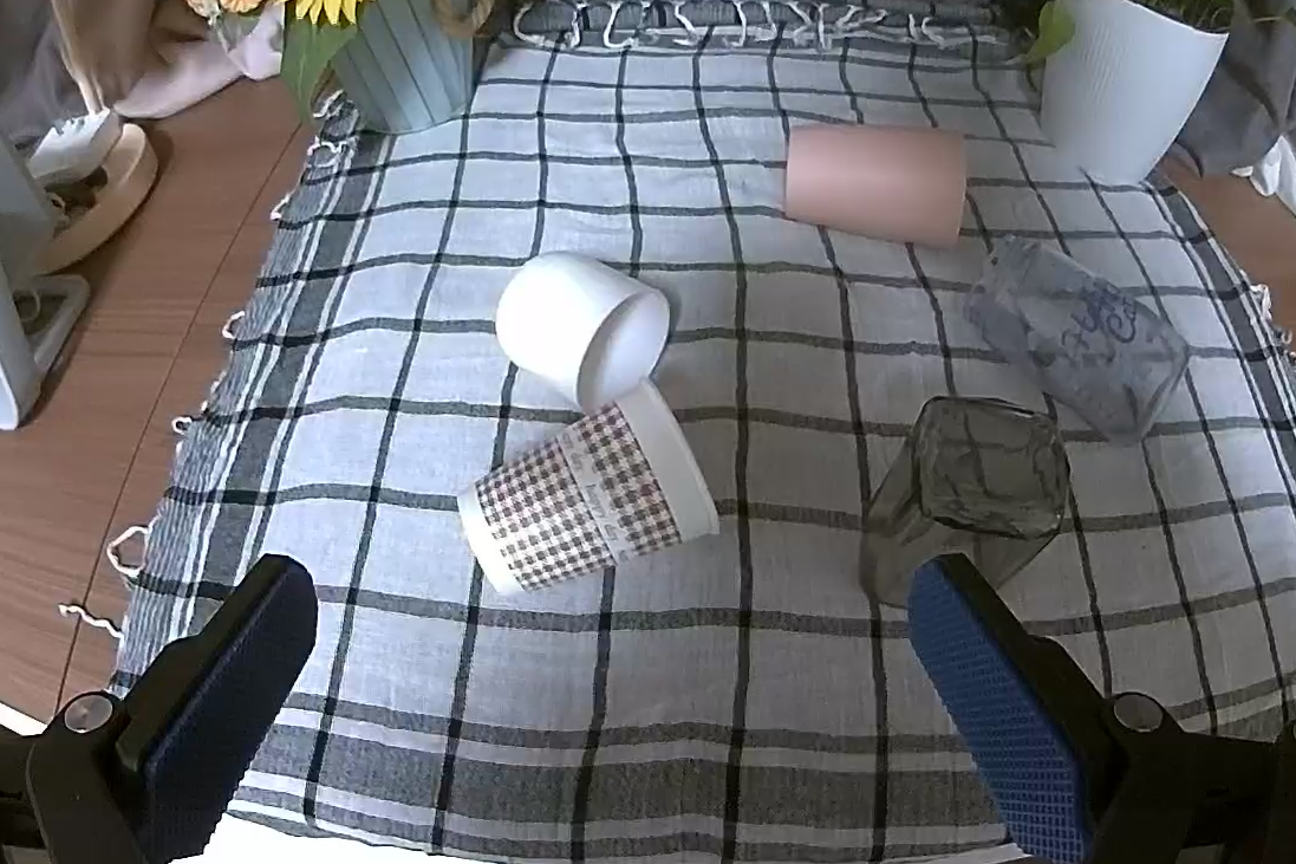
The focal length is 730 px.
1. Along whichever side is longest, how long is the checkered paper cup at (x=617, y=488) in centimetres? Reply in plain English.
close to 9.4 cm
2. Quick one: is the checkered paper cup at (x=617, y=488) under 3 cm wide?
No.
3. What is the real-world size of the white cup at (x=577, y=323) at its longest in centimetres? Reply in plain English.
I make the white cup at (x=577, y=323) about 8.5 cm.
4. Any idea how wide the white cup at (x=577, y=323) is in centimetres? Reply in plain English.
I'd say 6.0 cm.
